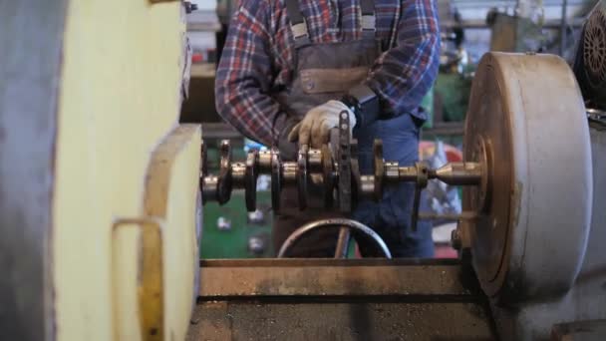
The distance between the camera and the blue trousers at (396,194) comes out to 8.6 ft.
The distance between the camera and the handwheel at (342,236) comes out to 7.4 ft.
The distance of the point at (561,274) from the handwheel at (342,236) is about 2.2 ft.
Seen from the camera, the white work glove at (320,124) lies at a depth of 7.3 ft.
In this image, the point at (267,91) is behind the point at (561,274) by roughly 3.3 ft.
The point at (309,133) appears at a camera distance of 7.4 ft.
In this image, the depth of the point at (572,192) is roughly 5.5 ft.
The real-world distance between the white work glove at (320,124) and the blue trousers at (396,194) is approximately 1.6 ft.
